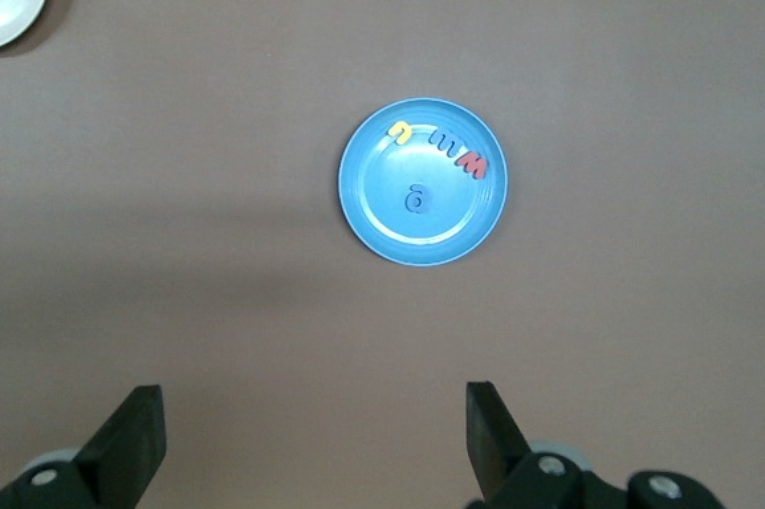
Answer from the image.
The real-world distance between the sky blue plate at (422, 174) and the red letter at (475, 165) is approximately 6.4 cm.
